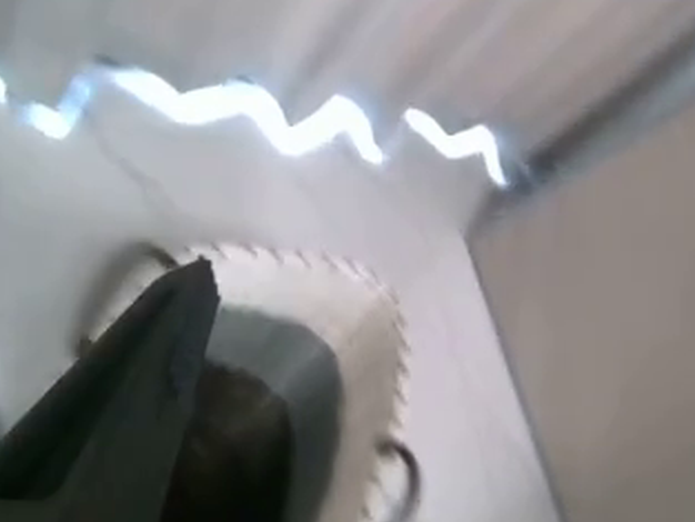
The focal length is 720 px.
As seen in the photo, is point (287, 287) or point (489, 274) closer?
point (287, 287)

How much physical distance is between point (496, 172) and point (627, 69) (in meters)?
0.418

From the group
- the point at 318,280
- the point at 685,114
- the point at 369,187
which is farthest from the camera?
the point at 369,187

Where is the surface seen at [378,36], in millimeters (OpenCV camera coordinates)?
(57, -393, 1284)

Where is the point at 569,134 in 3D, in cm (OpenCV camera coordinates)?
(49.3, -28.2, 156.8)

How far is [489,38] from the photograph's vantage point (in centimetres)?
132.8

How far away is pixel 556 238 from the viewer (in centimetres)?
141.6

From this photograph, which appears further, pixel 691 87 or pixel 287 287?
pixel 691 87

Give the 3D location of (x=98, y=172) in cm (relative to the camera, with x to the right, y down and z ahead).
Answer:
(-41.6, -14.9, 127.9)

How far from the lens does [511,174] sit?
1.727 m

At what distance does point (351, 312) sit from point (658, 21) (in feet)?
2.661

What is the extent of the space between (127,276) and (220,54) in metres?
0.439

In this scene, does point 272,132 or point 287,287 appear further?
point 272,132

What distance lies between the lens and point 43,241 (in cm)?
118.9

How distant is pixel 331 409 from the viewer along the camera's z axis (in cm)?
97.8

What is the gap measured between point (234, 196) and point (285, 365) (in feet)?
1.452

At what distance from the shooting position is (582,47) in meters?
1.343

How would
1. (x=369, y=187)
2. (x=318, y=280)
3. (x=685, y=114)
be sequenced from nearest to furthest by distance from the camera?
(x=318, y=280) → (x=685, y=114) → (x=369, y=187)

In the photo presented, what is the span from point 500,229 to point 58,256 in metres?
0.855

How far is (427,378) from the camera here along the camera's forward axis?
1.397 meters

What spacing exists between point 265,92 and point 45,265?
533mm

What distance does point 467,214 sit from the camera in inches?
64.04

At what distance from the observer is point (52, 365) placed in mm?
1115
